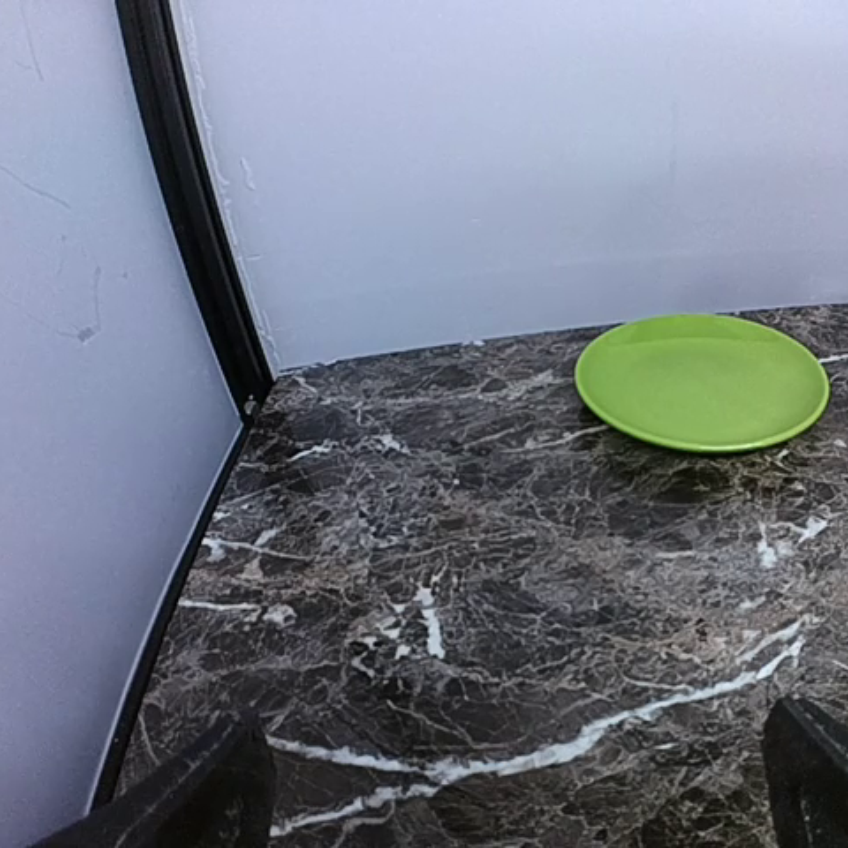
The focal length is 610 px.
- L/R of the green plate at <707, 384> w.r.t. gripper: right
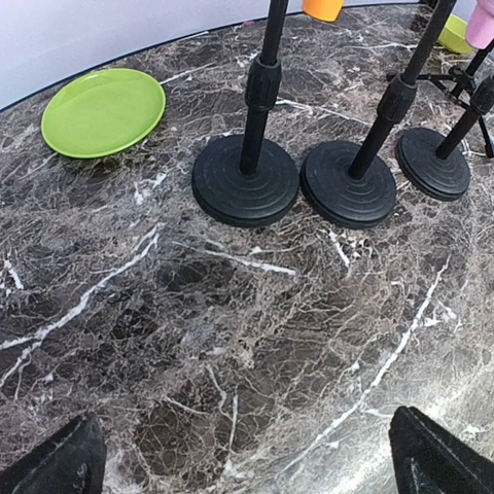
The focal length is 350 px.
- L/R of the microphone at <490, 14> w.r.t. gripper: right
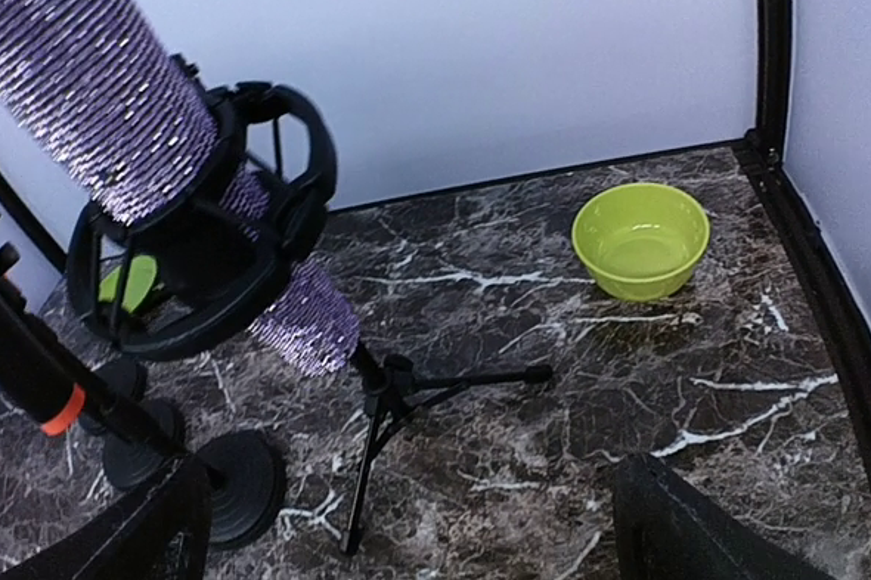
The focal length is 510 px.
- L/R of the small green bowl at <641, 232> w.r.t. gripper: right
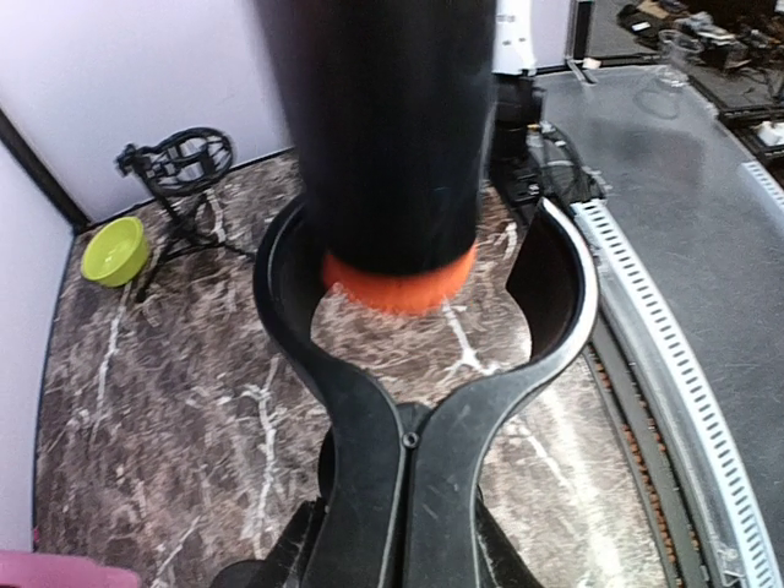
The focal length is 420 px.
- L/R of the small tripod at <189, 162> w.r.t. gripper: left
